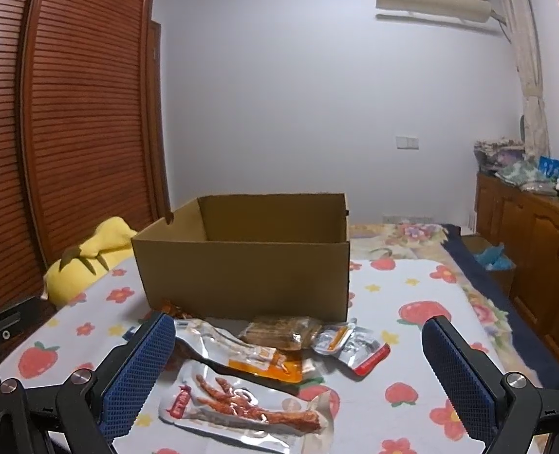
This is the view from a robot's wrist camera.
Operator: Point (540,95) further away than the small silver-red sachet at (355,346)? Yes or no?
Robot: Yes
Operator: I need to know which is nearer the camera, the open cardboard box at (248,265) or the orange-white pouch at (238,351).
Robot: The orange-white pouch
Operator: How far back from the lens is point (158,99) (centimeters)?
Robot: 213.6 cm
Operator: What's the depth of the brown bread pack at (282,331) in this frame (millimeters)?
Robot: 316 mm
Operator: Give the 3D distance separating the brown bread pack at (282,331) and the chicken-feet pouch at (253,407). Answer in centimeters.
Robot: 9.5 cm
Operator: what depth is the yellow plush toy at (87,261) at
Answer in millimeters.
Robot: 708 mm
